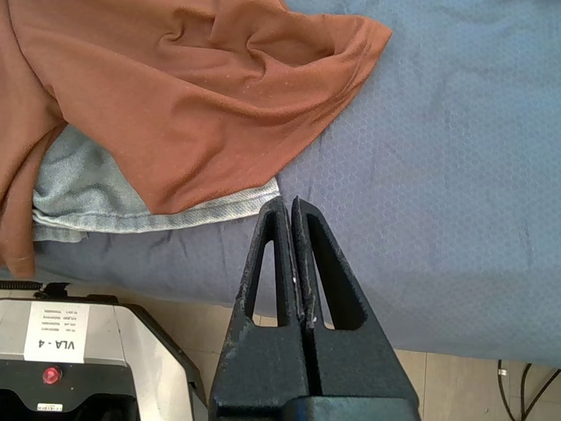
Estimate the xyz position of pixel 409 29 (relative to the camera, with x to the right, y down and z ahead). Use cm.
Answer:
(12.9, -18.2, 38.4)

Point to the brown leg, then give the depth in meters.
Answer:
(209, 117), 0.341 meters

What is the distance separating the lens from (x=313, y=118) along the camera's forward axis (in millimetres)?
368

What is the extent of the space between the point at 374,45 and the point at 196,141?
19.5 centimetres

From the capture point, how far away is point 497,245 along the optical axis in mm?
376

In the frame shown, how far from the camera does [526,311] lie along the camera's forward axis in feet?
1.24

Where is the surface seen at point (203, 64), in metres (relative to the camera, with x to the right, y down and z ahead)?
(-0.074, -0.140, 0.355)

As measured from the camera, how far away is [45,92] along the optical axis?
313mm

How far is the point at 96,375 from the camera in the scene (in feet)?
2.17

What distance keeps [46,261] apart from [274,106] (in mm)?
288

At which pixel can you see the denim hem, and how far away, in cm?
[145,220], 35.9 cm

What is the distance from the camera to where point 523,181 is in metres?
0.38

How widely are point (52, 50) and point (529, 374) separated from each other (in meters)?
1.30

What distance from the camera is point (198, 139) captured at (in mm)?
338

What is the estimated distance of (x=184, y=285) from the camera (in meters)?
0.40

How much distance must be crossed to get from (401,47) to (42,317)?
29.11 inches
